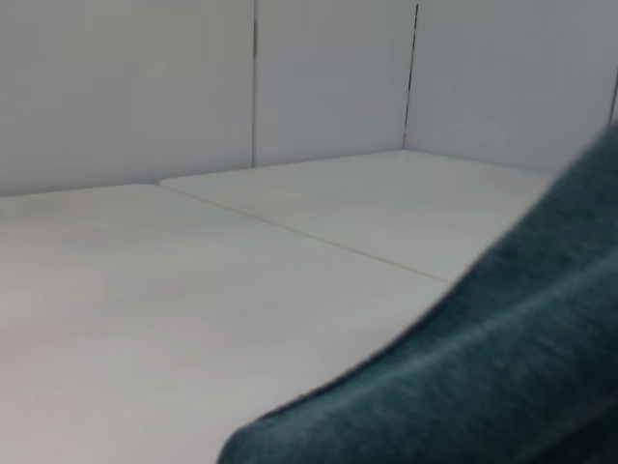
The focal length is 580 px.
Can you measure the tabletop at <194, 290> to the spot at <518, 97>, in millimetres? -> 750 mm
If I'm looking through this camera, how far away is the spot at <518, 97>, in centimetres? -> 98.3 cm
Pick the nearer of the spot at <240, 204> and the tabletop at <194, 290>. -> the tabletop at <194, 290>
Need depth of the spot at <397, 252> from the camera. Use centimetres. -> 54.3 cm
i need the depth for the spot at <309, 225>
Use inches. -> 24.3 in
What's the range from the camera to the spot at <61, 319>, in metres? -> 0.371 m
